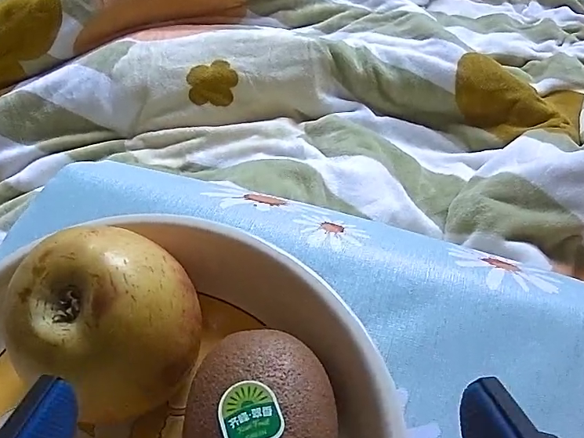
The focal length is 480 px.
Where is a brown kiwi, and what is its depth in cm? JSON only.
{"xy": [260, 425], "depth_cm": 13.1}
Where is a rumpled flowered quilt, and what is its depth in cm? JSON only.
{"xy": [342, 92], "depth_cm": 55.7}
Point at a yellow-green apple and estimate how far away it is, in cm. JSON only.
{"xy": [103, 319], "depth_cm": 13.6}
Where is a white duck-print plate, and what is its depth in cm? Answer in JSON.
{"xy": [389, 421], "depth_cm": 13.5}
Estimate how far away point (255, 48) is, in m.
0.571
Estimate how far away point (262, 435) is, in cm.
13.0
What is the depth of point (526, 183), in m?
0.376
